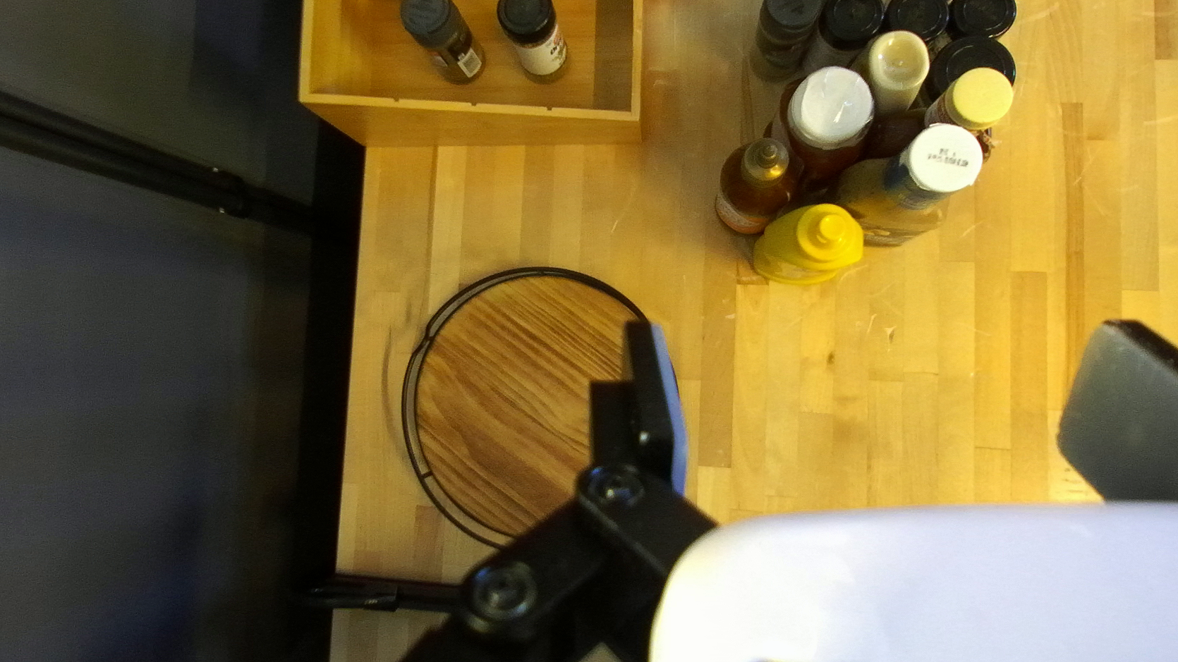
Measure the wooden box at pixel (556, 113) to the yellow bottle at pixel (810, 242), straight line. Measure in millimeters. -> roughly 226 mm
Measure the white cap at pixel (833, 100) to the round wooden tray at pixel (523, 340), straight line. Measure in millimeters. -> roughly 317 mm
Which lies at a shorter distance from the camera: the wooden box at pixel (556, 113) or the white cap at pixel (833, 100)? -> The white cap is closest.
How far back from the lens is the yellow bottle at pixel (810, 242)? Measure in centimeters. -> Looks like 51.7 cm.
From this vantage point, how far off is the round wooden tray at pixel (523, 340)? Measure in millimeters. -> 654 mm or so.
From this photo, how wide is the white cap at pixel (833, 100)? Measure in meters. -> 0.058 m or so.
